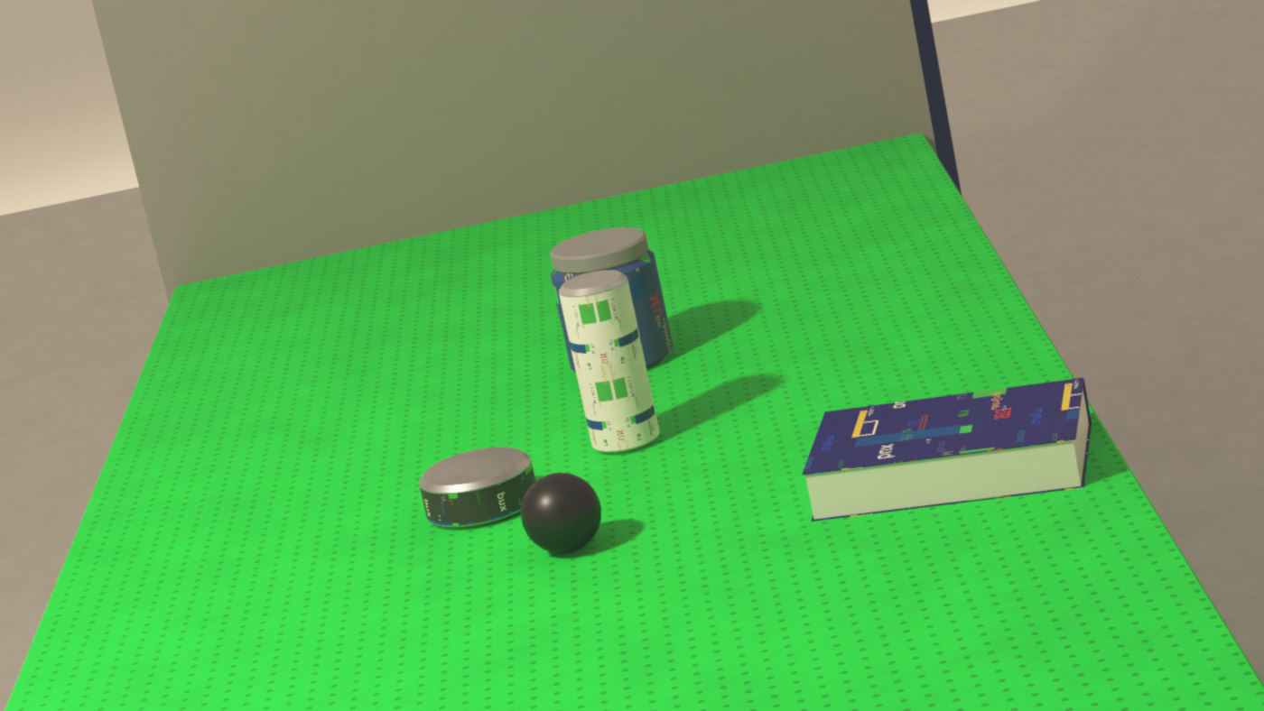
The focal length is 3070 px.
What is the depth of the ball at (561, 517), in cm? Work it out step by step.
Actual size ≈ 5.5 cm
Edges: (561, 473), (561, 552)
Size in the image = 552 - 473 = 79 px
Distance from the camera = focal length · actual size / size in the image = 3070 · 5.5 / 79 = 213.7 cm
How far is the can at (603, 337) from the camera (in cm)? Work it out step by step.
Actual size ≈ 14.0 cm
Edges: (590, 273), (628, 452)
Size in the image = √((628 - 590)² + (452 - 273)²) = 183 px
Distance from the camera = focal length · actual size / size in the image = 3070 · 14.0 / 183 = 234.9 cm
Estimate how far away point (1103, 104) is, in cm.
573.7
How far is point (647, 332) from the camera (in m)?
2.531
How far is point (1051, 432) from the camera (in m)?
2.088
